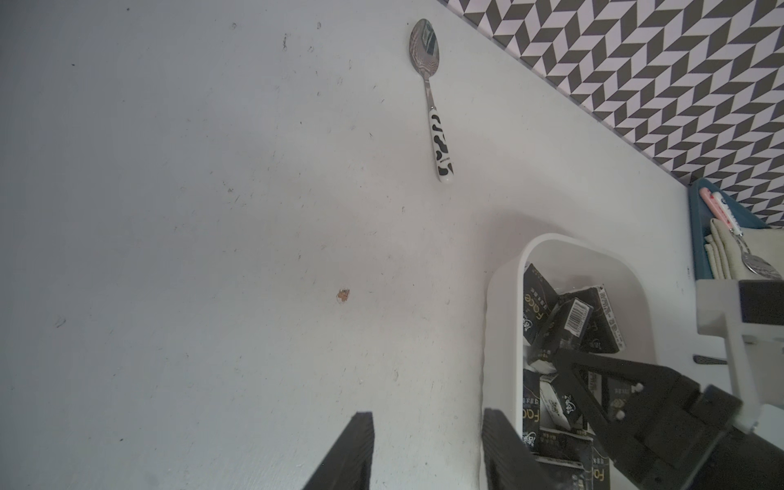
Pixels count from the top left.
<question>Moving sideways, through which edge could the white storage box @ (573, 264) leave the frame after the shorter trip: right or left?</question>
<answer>right</answer>
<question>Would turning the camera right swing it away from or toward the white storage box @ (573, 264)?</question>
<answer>toward</answer>
